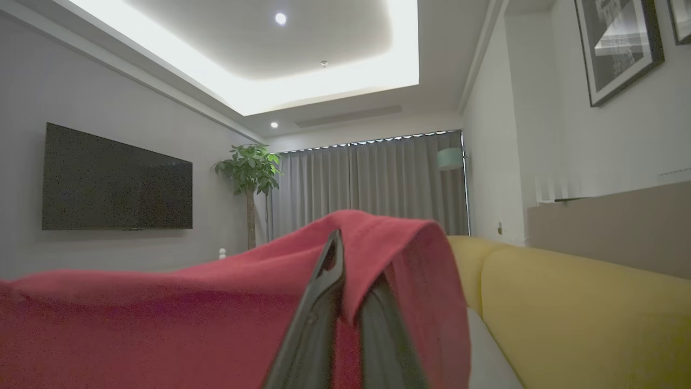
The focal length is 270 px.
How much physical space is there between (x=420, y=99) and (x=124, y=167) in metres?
3.156

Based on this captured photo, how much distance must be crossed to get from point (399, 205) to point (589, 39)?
2.561 m

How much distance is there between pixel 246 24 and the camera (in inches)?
88.42

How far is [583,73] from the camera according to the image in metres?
1.333

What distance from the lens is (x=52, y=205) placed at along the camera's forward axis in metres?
1.657

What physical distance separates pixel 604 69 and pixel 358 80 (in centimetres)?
237.7

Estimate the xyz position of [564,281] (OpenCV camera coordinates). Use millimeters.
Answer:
(558, 166, 662)

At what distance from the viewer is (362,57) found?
8.816ft

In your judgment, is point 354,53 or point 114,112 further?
point 354,53

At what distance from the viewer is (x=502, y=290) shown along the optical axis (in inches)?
41.13

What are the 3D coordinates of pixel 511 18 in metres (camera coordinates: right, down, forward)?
(1.086, -1.298, 1.684)

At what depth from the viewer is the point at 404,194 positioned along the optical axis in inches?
143.26

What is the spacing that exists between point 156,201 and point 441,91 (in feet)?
10.546

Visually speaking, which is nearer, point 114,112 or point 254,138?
point 114,112

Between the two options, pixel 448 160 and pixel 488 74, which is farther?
pixel 448 160

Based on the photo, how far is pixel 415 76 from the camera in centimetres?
286.4

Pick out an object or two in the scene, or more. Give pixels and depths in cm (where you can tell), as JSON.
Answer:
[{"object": "red cloth", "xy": [162, 319]}, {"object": "potted plant", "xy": [249, 173], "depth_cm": 331.8}, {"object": "wall television", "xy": [116, 181], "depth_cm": 205.9}]

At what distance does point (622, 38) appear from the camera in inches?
39.79
